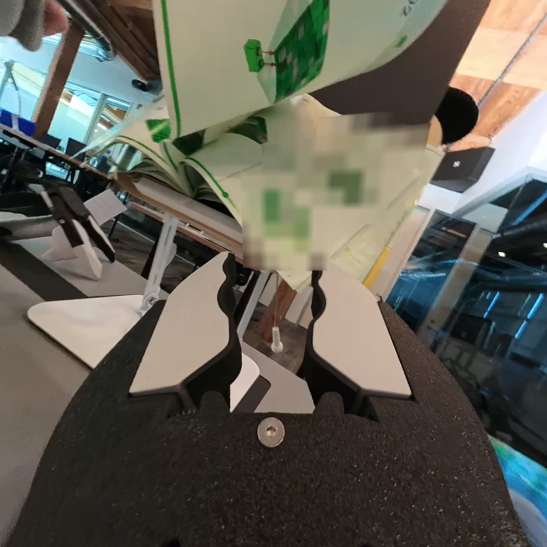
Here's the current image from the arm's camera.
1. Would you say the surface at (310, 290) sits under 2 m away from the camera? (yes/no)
No.
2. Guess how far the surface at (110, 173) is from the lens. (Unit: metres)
0.279
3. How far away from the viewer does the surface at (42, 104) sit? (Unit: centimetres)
358.2
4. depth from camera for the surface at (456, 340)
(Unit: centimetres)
318.3
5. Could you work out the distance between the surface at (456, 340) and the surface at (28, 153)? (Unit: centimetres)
605.3
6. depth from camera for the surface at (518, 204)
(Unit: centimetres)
283.2
